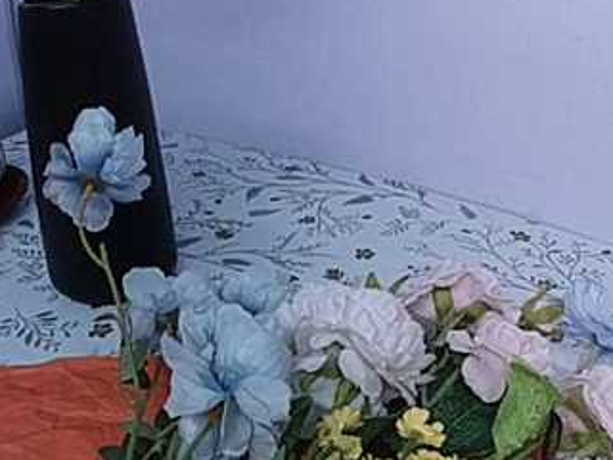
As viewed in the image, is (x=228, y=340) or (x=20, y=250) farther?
(x=20, y=250)

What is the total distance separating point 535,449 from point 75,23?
1.139 ft

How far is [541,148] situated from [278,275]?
261 millimetres

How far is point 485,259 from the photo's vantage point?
1.692ft

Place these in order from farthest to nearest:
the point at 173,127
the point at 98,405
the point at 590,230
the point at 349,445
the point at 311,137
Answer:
the point at 173,127 > the point at 311,137 > the point at 590,230 > the point at 98,405 > the point at 349,445

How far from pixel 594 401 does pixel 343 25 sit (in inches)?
17.07

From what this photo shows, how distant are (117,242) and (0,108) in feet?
1.655

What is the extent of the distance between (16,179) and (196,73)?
232 mm

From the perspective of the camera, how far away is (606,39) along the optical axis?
1.587 ft

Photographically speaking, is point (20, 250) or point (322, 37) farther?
point (322, 37)

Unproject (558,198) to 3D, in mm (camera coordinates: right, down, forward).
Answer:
(228, -32, 562)

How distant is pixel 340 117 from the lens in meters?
0.644

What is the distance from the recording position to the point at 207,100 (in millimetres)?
714

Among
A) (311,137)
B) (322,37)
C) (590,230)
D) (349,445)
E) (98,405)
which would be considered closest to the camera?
(349,445)

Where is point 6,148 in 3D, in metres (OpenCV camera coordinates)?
(-0.356, -0.105, 0.722)

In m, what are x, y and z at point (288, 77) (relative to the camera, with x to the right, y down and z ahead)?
(-0.017, -0.155, 0.652)

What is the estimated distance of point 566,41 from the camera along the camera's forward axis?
50.2 centimetres

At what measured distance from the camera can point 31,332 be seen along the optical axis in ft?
1.368

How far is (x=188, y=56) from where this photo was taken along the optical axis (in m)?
0.702

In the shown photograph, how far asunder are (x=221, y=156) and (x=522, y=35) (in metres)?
0.332

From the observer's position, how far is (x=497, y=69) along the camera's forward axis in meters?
0.544

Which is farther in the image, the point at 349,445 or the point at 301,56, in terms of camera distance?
the point at 301,56

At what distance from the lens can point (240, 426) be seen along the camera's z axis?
0.278 m
